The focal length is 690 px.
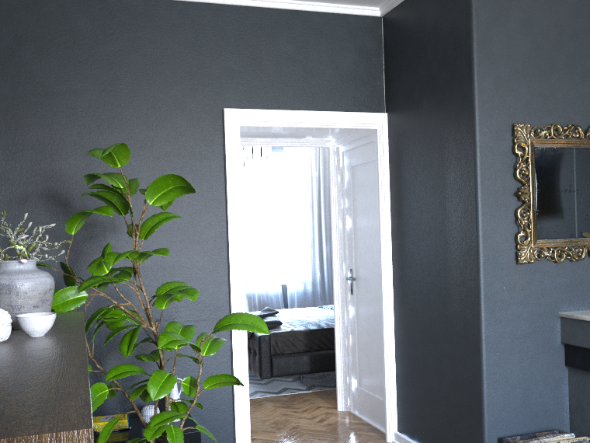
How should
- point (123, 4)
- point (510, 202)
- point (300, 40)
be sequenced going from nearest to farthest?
1. point (510, 202)
2. point (123, 4)
3. point (300, 40)

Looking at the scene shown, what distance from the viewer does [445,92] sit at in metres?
3.99

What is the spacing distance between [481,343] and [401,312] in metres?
0.97

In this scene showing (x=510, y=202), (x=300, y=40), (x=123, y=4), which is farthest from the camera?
(x=300, y=40)

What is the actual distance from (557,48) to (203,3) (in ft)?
7.12

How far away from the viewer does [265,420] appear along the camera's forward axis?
541 centimetres

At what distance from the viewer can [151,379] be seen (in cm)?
302

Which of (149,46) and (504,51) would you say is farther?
(149,46)

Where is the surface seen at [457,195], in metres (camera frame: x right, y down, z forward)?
(0.92, -0.15, 3.88)

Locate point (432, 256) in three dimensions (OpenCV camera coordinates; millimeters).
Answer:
(843, 211, 4177)

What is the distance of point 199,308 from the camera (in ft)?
14.3

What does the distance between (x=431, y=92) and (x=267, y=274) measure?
5.39 metres

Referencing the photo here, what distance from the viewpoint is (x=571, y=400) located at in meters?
3.80

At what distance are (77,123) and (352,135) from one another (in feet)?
6.66

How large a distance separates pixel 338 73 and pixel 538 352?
7.30 feet

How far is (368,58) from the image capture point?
4759 millimetres

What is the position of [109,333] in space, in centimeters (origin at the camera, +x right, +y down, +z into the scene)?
(-113, 68, 420)

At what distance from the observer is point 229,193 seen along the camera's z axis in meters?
4.41

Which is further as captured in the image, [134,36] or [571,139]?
[134,36]

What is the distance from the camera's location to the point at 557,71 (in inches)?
152

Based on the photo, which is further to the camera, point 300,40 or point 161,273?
point 300,40

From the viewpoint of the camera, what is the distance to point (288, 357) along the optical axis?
20.8ft

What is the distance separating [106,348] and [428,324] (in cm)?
198
